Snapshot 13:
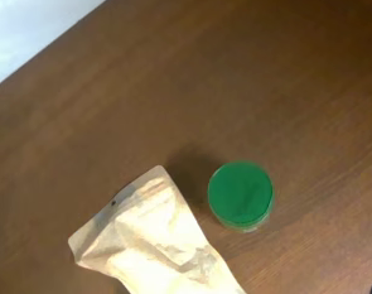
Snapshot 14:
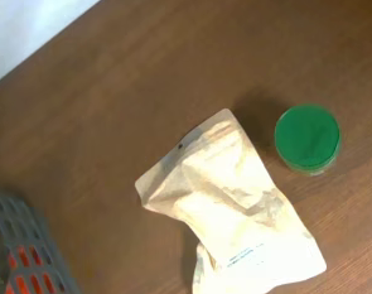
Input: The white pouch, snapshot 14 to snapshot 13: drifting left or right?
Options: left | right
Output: left
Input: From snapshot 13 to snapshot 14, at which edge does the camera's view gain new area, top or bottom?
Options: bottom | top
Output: bottom
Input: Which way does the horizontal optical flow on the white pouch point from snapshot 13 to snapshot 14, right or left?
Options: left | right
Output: right
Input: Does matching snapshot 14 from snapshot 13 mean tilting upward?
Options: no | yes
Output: no
